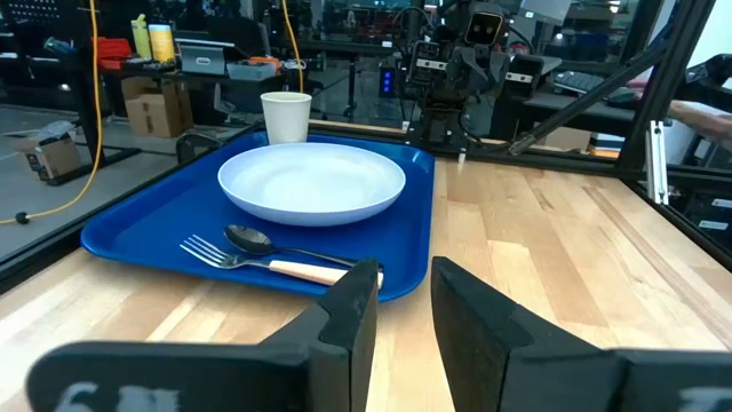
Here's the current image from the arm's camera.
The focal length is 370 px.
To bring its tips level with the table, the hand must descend 16.7 cm.
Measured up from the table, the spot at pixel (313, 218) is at 2.7 cm.
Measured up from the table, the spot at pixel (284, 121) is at 6.5 cm.
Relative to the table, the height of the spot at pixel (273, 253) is 0.0 cm.
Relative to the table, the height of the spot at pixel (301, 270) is 1.5 cm.
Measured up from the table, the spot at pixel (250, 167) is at 2.6 cm.
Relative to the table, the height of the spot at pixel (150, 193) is 1.6 cm.
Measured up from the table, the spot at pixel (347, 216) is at 2.9 cm.
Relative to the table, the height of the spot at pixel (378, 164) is 3.2 cm.
